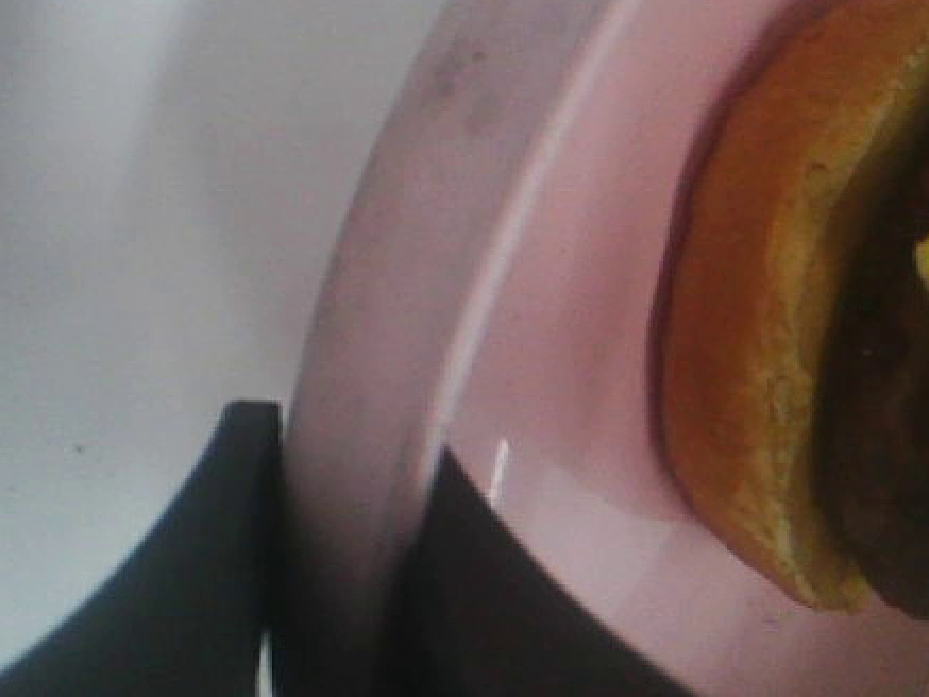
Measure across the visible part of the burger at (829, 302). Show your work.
Actual size ~ 8.1 cm
Edge pixels: (829, 13), (829, 608)
Apparent size = 608 - 13 = 595 px
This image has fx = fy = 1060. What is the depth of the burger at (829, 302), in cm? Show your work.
Depth = focal length * actual size / apparent size = 1060 * 8.1 / 595 = 14.4 cm
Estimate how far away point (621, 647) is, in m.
0.07
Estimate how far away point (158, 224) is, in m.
0.18
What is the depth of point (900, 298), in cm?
13.0
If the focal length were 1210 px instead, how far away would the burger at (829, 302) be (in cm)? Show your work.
Depth = focal length * actual size / apparent size = 1210 * 8.1 / 595 = 16.5 cm
